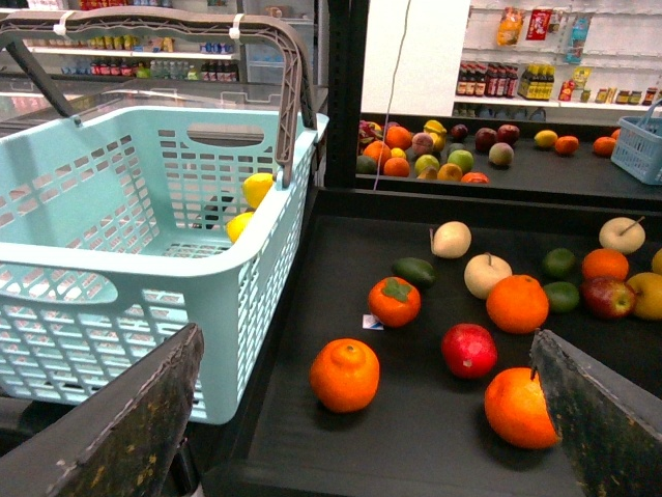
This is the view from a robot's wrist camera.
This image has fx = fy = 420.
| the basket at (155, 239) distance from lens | 59 cm |
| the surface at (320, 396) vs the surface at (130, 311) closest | the surface at (130, 311) |
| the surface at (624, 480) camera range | 7 cm |
